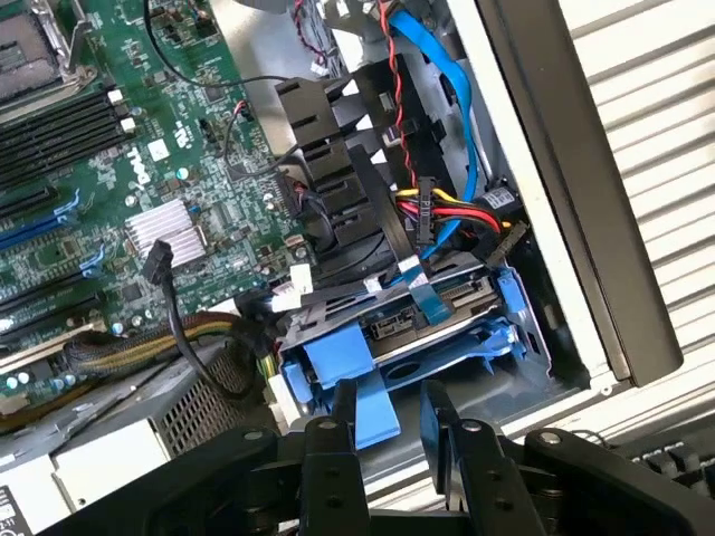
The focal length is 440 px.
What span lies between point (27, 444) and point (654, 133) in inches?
18.90

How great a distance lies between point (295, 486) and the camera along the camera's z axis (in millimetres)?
100

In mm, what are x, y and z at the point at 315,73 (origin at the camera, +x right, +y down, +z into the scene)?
(-31, -150, 328)

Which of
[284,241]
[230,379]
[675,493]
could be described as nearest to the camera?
[675,493]

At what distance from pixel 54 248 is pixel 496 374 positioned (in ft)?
1.051

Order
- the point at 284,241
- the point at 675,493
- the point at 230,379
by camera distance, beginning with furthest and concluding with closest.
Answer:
the point at 284,241
the point at 230,379
the point at 675,493

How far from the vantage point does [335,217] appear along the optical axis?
260mm

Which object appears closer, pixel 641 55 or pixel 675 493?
pixel 675 493

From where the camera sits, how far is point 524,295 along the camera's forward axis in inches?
7.98

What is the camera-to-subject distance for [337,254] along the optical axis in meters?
0.336

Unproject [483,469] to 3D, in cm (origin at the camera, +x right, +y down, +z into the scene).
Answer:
(2.5, 4.0, 8.8)

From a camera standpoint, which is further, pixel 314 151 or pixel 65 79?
pixel 65 79

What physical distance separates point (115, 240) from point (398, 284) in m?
0.218

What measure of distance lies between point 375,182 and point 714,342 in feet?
1.225

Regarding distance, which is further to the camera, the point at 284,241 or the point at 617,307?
the point at 284,241

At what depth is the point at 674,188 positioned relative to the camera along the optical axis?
1.193 ft

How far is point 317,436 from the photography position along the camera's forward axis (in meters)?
0.102

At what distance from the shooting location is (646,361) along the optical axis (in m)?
0.192

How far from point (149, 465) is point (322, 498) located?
146mm

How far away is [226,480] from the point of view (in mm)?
89

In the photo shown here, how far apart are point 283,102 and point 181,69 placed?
12.1 centimetres

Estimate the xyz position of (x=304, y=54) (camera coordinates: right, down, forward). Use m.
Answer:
(-0.040, -0.166, 0.331)

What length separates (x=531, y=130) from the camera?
0.600ft
